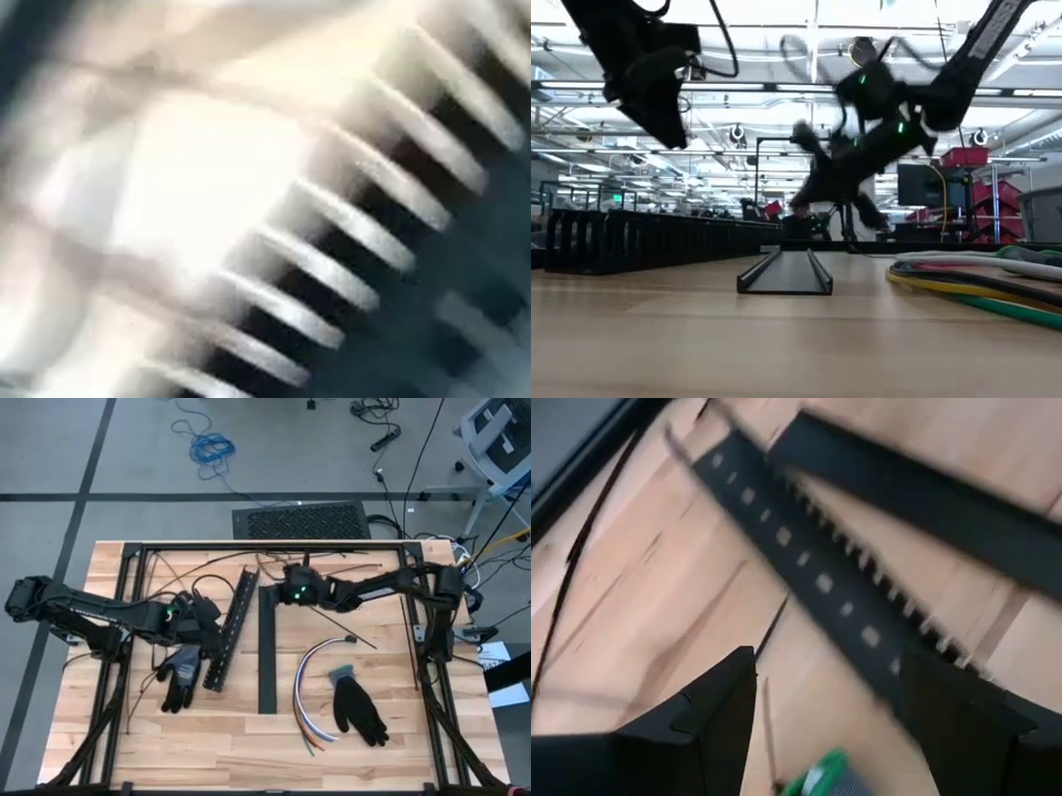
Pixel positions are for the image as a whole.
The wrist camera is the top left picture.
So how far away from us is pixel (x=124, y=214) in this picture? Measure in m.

Approx. 0.348 meters.

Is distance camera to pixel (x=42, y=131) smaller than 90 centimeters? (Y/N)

Y.

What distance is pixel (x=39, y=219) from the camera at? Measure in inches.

Approx. 15.5 inches.

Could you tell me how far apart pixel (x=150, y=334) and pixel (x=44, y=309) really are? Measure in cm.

Approx. 7.7 centimeters.

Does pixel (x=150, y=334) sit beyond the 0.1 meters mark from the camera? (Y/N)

Y.

